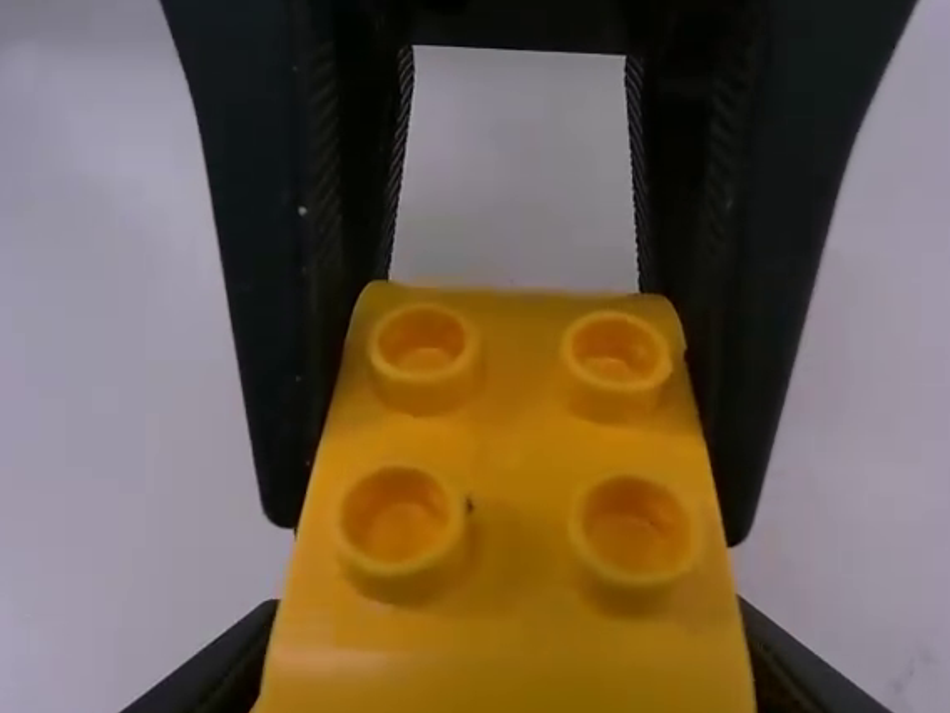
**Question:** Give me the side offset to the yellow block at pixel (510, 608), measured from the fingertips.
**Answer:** right by 0.1cm

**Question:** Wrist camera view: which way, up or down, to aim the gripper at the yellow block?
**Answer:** up

